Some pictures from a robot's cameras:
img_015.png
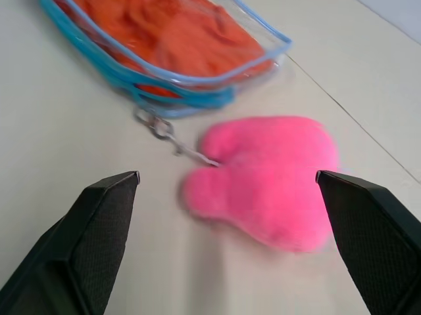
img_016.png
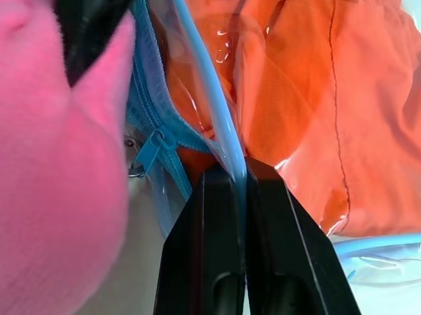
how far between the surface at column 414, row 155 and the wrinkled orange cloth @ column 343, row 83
4.1 cm

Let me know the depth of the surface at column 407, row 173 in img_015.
24.9 cm

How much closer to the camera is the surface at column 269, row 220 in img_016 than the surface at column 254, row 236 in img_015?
8.5 cm

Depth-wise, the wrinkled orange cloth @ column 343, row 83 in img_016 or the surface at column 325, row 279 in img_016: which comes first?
The surface at column 325, row 279 in img_016

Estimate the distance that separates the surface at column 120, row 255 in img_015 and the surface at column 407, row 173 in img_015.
27.7 cm

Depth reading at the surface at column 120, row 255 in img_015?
8.2 cm

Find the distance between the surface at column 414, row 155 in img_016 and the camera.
13.2 cm

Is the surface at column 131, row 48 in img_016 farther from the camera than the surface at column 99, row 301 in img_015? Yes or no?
Yes

